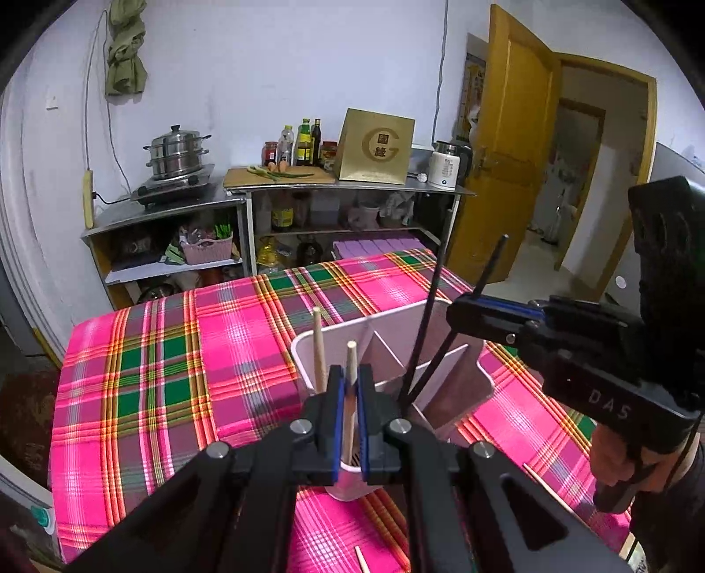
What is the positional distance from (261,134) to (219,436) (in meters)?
1.373

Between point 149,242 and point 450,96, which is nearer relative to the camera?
point 149,242

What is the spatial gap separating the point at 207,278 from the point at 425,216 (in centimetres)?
131.4

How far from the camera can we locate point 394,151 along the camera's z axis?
0.995 meters

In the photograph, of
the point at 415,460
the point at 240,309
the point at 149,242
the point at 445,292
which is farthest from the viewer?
the point at 149,242

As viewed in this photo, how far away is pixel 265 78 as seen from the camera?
946mm

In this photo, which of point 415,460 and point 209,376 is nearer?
point 415,460

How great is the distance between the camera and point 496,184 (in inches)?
52.81

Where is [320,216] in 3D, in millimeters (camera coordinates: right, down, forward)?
(-149, -465, 1404)

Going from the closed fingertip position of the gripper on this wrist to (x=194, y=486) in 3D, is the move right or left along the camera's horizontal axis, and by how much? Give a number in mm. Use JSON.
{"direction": "left", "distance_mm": 40}

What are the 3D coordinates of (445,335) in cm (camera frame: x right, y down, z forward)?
(9.1, 3.1, 24.4)

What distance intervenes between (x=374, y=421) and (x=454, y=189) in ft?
4.436

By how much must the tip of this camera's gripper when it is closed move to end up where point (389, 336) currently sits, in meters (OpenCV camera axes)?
(0.036, -0.006, 0.103)

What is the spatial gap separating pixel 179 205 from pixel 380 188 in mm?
803

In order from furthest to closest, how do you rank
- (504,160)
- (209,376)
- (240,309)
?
(504,160) > (240,309) > (209,376)

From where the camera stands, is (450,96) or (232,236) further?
(450,96)

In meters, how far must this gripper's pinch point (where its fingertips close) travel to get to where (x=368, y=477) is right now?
0.066

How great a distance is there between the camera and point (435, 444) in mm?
69

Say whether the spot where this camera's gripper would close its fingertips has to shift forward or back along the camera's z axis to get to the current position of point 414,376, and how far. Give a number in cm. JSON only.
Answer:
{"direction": "forward", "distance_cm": 6.7}

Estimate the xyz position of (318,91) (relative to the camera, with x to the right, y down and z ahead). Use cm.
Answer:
(-15.6, -108.7, 107.8)

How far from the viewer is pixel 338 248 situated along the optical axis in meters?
1.396

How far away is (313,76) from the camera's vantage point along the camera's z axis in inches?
40.08

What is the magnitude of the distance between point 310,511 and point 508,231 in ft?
6.599

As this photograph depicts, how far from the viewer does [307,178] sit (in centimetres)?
100.5

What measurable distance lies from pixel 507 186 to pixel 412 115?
740mm

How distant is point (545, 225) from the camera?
3034 millimetres

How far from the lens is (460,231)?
57.03 inches
